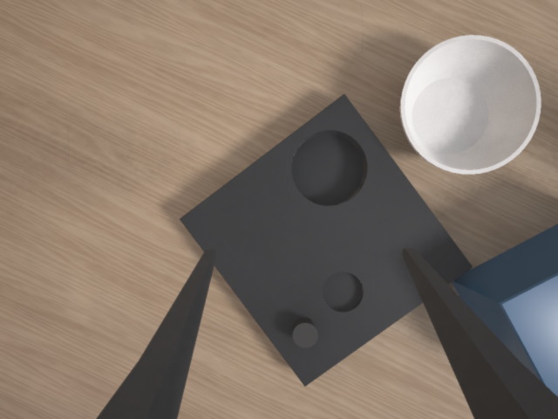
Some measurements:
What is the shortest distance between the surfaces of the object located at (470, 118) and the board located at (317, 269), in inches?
around 0.5in
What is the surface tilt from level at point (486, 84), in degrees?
around 48 deg
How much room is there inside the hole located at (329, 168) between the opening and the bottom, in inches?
around 0.4in
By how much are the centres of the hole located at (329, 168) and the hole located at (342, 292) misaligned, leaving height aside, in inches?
around 3.2in
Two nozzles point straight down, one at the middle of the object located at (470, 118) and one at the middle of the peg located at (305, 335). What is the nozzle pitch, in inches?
around 6.7in
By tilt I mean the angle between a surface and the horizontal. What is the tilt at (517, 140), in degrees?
around 69 deg
